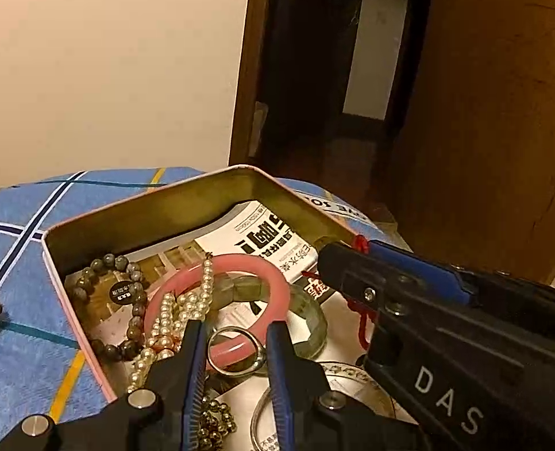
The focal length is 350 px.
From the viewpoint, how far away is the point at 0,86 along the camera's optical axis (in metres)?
0.93

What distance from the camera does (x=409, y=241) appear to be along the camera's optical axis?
1521 mm

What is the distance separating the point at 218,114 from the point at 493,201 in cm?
100.0

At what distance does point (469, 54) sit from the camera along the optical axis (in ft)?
3.52

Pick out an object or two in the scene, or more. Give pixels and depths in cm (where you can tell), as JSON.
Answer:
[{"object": "open wooden door", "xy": [517, 75]}, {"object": "pink metal tin", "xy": [173, 196], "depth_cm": 22.2}, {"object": "grey bead bracelet", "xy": [104, 270]}, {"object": "pearl necklace", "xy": [173, 316]}, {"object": "pink bangle", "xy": [229, 264]}, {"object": "silver ring", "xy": [237, 351]}]

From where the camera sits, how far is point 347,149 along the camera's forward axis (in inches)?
101.74

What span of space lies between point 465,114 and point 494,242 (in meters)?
0.48

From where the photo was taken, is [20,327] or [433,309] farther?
[20,327]

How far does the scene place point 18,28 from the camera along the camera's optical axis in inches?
33.14

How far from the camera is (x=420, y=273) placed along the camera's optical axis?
13.7cm

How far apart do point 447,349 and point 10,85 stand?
1430 mm

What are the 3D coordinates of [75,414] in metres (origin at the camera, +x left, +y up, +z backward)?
(0.092, -0.088, -0.128)

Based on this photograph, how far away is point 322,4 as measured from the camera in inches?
94.21

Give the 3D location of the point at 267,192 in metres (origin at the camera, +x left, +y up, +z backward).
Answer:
(0.007, 0.023, -0.247)

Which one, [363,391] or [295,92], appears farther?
[295,92]

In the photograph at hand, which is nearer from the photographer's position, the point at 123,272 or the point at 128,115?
the point at 123,272

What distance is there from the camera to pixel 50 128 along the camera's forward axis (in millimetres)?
1080

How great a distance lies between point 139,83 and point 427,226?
4.065 feet
